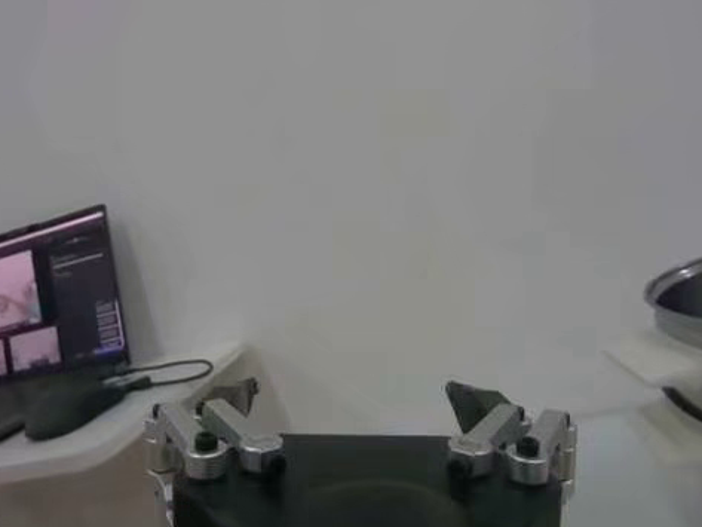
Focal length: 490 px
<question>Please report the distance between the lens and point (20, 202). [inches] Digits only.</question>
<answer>32.9</answer>
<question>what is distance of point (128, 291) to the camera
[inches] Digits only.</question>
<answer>31.6</answer>
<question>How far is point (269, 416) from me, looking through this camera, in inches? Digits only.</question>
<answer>30.1</answer>
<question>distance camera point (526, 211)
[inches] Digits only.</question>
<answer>26.0</answer>
